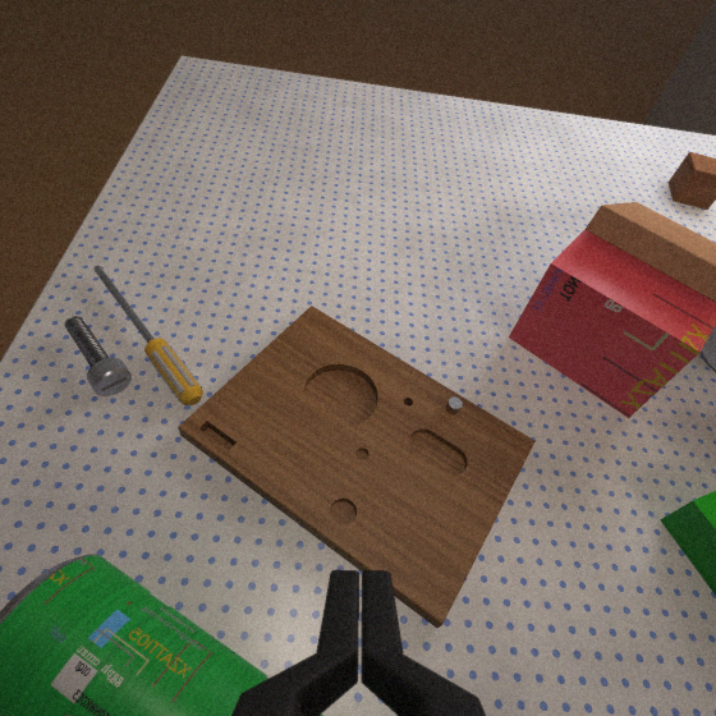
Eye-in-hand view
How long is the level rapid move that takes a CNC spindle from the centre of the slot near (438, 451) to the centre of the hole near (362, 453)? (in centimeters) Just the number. 4
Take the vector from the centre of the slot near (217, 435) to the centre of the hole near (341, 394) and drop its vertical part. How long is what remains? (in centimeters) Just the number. 7
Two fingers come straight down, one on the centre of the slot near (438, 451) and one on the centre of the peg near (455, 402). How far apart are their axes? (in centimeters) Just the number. 3
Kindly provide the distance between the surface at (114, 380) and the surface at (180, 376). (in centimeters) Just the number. 3
